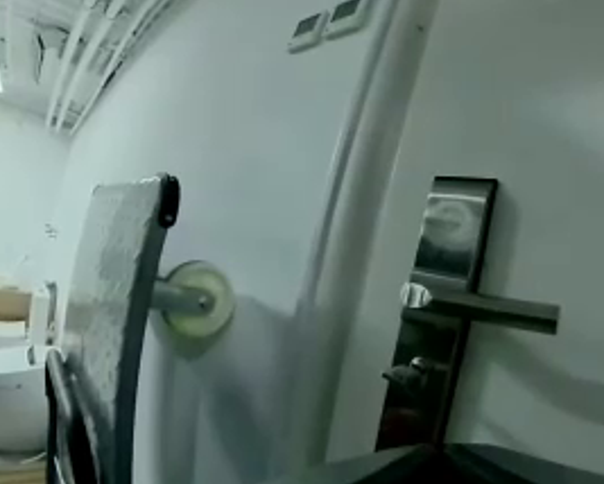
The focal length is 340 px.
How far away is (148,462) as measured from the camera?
0.83 meters

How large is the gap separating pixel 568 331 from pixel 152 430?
94.1cm

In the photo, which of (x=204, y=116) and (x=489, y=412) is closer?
(x=489, y=412)

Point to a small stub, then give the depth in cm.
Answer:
(417, 369), 29.4 cm

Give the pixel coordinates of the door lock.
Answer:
(451,297)

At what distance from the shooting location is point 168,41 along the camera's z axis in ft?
5.57

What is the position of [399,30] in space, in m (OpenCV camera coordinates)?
(0.119, -0.309, 0.447)

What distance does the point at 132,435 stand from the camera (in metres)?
0.46

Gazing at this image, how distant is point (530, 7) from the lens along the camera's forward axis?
11.83 inches

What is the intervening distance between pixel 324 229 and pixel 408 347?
200 mm

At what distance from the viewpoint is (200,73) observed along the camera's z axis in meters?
1.10

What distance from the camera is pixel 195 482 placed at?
0.63m

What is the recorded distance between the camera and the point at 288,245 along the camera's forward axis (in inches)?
20.98

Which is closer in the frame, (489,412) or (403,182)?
(489,412)

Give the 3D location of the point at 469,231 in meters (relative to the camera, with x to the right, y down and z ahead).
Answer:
(0.152, -0.012, 0.290)

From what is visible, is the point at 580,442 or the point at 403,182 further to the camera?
the point at 403,182

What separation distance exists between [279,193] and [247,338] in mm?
239

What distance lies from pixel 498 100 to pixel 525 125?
0.05 m

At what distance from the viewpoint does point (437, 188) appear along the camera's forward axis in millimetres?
326
